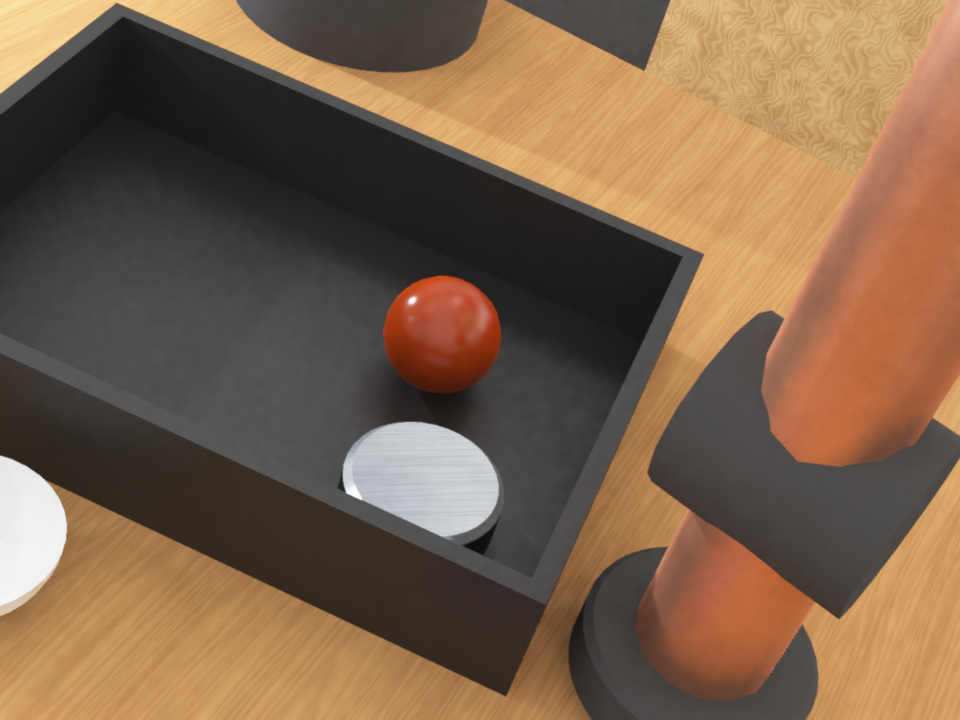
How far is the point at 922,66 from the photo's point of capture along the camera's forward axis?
0.532 meters

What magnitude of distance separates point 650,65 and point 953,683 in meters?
1.134

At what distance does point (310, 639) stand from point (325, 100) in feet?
1.160

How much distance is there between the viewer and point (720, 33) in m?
1.751

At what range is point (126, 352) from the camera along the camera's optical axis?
0.842 metres

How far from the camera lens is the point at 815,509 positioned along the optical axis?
0.614 m

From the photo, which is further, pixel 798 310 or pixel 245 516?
pixel 245 516

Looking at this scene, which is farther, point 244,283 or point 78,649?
point 244,283

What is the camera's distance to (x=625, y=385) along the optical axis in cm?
81.0

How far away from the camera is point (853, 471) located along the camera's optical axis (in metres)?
0.610

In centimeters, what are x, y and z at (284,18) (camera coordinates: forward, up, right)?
(108.7, 24.5, -14.0)

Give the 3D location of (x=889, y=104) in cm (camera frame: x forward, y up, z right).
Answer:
(169.8, 28.6, 45.8)

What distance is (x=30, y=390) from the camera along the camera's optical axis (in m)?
0.731

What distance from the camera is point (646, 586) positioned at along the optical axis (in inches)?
30.17

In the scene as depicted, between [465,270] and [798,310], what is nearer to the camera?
[798,310]

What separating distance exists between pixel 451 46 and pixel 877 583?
0.510 m

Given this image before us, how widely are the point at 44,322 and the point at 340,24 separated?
34.8cm
